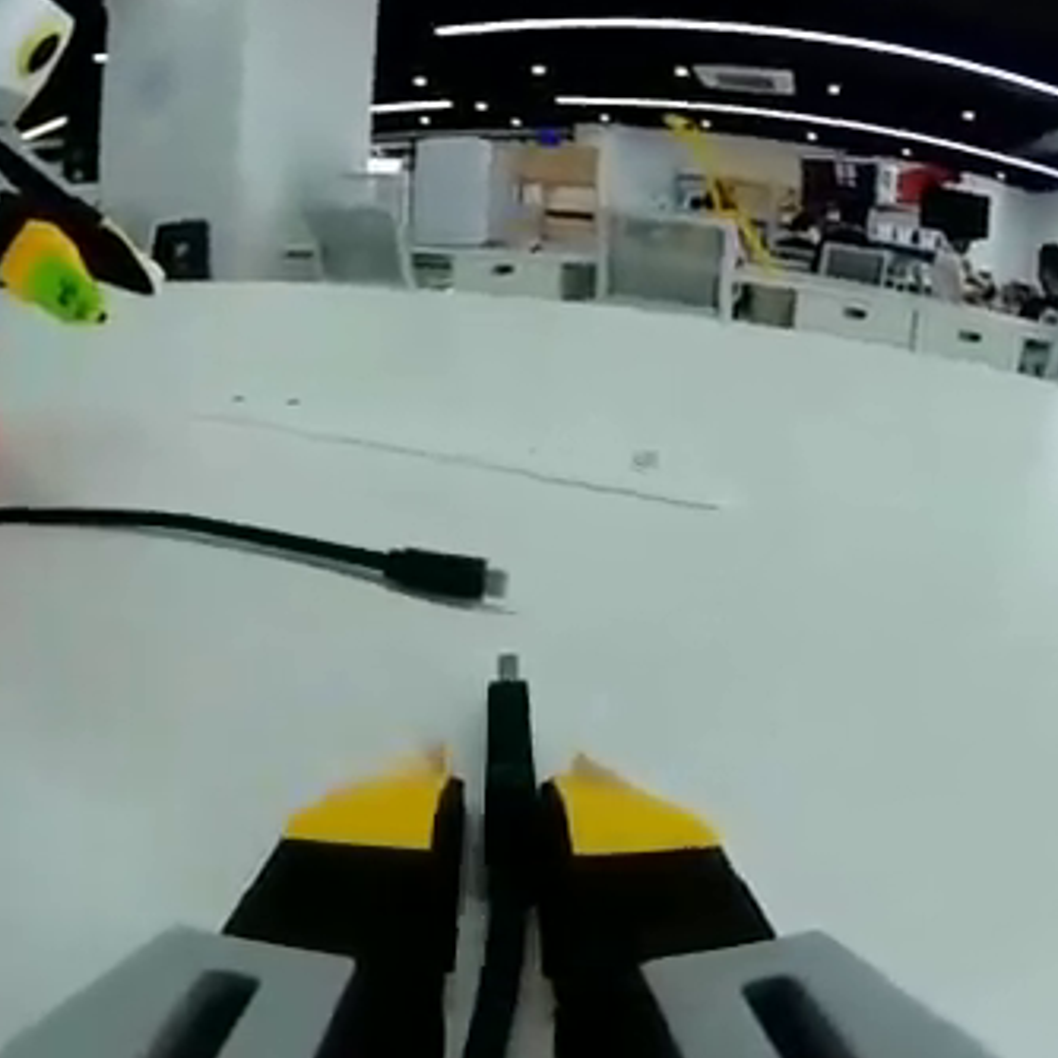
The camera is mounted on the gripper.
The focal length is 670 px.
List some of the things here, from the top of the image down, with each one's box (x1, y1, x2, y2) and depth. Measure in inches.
- black monitor: [919, 187, 991, 247], 144.8 in
- office chair: [304, 206, 415, 288], 90.7 in
- office chair: [599, 212, 738, 320], 79.7 in
- office chair: [820, 241, 890, 288], 127.1 in
- white cabinet: [279, 244, 323, 282], 97.8 in
- white cabinet: [412, 247, 596, 301], 86.2 in
- white cabinet: [795, 285, 915, 348], 70.8 in
- white cabinet: [912, 298, 1045, 371], 67.6 in

